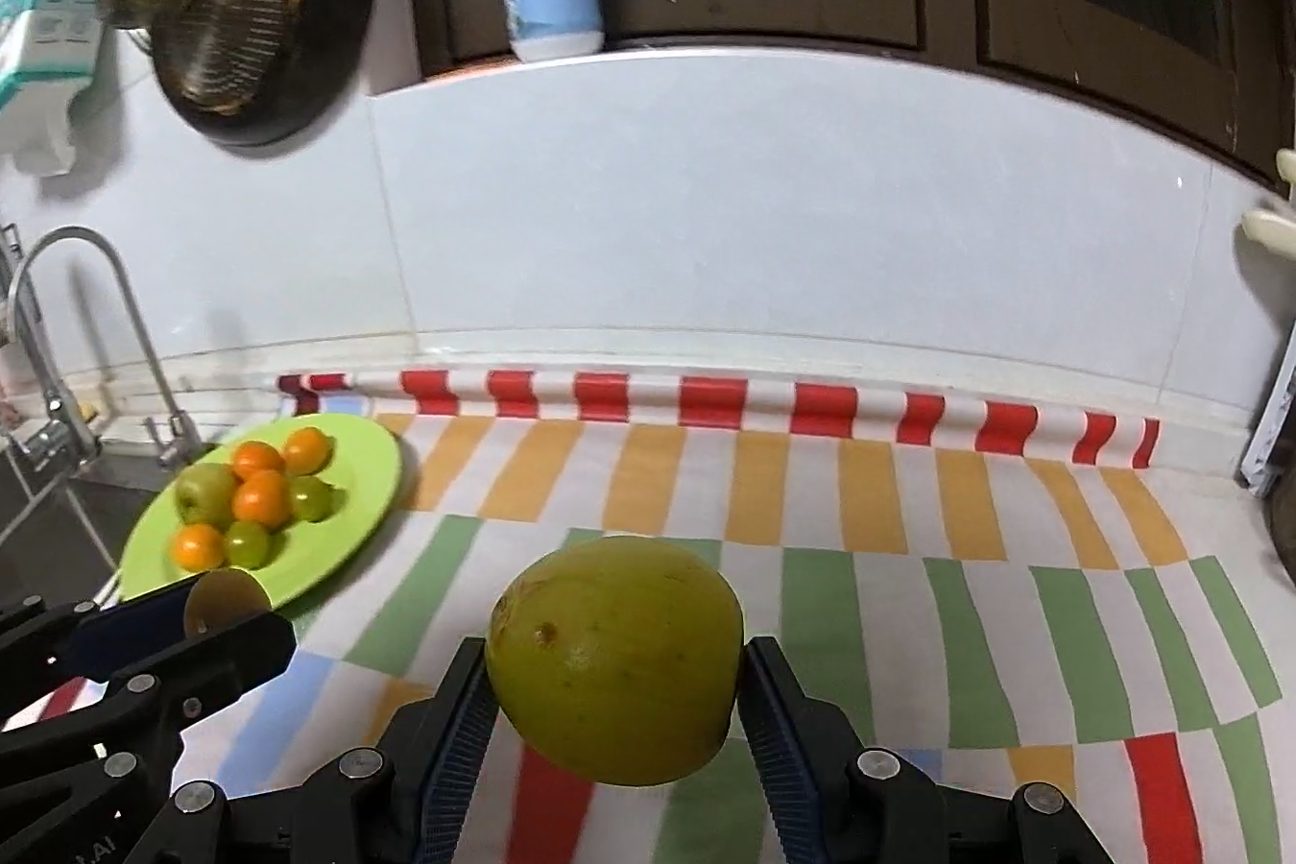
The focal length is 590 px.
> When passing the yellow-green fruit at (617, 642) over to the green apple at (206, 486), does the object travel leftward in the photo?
Yes
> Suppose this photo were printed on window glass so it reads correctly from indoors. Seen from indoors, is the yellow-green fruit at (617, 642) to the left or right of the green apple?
Right
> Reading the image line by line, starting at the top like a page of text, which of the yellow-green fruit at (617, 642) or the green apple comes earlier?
The green apple
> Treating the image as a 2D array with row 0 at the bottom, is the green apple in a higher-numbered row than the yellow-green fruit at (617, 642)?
Yes
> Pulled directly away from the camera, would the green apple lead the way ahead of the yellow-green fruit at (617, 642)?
Yes
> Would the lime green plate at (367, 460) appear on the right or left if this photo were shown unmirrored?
Left
